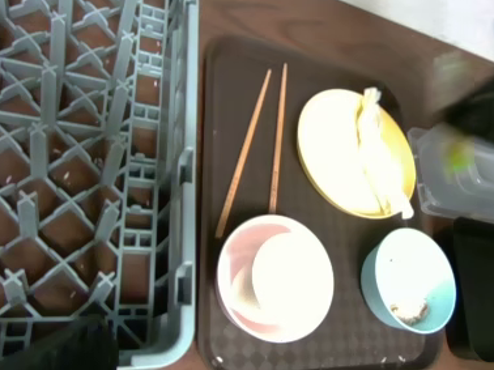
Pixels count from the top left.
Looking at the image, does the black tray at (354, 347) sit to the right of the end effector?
Yes.
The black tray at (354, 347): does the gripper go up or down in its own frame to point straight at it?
Down.
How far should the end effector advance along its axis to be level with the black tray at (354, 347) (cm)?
27 centimeters.
